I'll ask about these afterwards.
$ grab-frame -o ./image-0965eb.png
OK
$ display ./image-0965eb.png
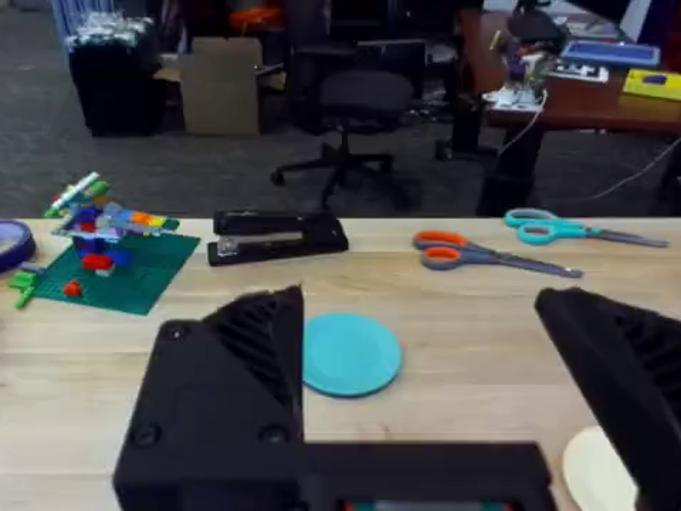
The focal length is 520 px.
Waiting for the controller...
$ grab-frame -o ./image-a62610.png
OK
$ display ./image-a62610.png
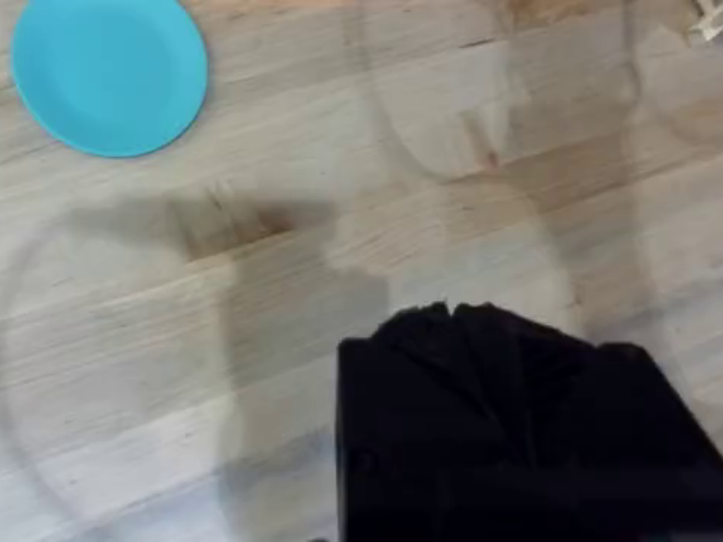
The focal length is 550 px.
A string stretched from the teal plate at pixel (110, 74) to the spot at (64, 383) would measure 19.6cm.
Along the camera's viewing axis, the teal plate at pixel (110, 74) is 33.6cm out.
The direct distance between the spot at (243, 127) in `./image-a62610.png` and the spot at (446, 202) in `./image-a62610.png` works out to 15.5cm.
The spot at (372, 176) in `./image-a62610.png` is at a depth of 39.1cm.
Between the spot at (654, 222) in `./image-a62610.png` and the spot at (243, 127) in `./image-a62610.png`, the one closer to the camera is the spot at (243, 127) in `./image-a62610.png`.
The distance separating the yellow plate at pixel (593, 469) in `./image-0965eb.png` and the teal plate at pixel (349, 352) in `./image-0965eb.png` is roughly 23.4cm.
